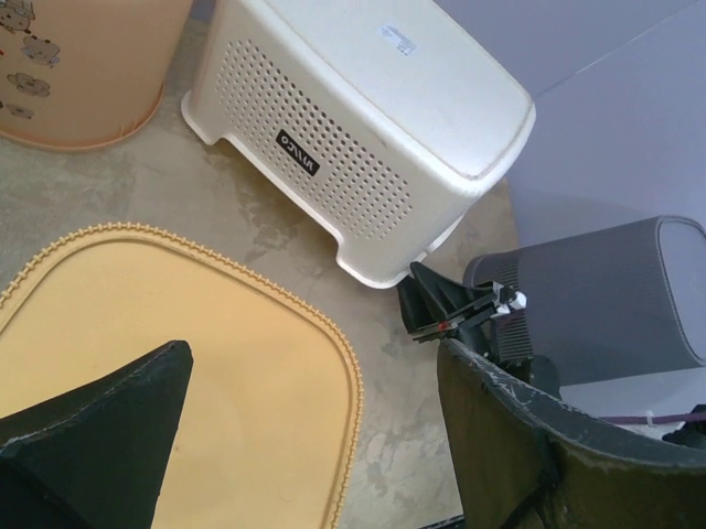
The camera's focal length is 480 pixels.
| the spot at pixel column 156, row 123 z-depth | 0.574 meters |
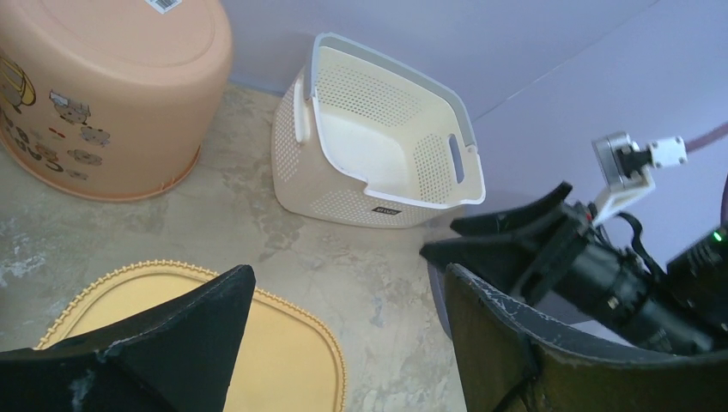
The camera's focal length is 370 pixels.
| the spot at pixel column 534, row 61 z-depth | 0.833 meters |
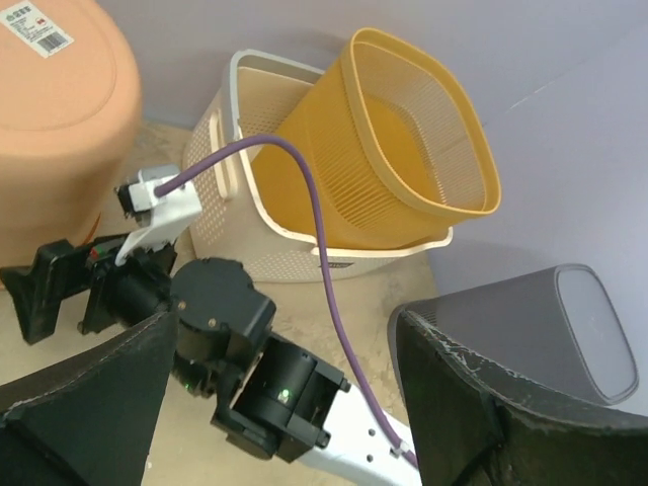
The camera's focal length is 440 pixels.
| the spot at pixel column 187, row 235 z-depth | 0.620 meters |
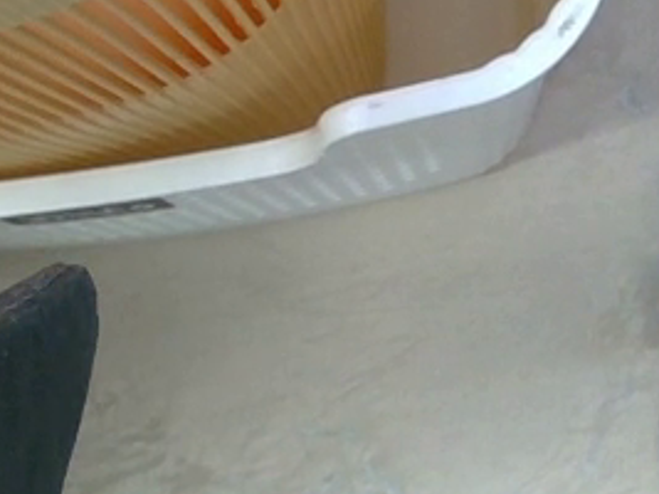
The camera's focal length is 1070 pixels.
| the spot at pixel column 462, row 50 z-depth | 0.458 meters |
